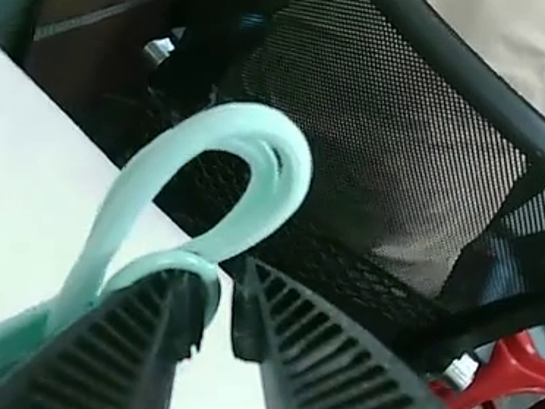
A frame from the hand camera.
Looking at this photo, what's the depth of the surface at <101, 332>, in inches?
Close to 4.2in.
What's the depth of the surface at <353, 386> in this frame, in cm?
Close to 9.8cm.
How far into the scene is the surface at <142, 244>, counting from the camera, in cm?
It's 41.6cm away.
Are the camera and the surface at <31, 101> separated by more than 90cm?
No
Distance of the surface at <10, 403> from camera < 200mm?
Yes
